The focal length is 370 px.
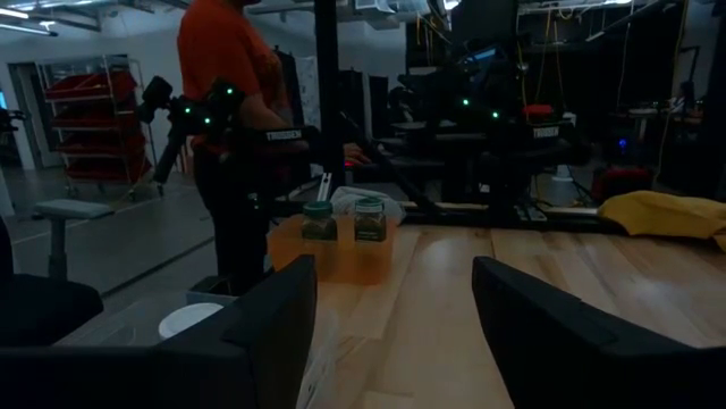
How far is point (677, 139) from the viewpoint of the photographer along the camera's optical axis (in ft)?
13.081

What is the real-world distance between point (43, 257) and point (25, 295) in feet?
5.885

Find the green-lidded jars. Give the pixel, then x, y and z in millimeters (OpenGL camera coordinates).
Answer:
[370,222], at (7, -24, -557)

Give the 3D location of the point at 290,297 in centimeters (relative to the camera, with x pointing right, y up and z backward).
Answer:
(-1.6, -2.0, -7.9)

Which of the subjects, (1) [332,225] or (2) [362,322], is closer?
(2) [362,322]

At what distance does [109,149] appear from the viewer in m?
4.181

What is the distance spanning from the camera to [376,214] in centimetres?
55.7

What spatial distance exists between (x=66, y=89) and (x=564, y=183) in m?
5.901

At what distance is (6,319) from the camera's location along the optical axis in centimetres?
107.1

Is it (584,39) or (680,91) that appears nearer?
(680,91)

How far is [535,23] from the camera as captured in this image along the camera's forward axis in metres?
5.300

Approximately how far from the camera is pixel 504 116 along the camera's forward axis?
66.4 cm

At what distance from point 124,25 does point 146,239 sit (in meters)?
3.346

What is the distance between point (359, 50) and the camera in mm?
5502

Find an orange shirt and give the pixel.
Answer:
(227, 67)

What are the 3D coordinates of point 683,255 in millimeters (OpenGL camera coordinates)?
(521, -80, -596)

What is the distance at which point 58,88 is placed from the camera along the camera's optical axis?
418.4 cm

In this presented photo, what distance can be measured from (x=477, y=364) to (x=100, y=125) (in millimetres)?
4972

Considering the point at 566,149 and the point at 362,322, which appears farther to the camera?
the point at 566,149
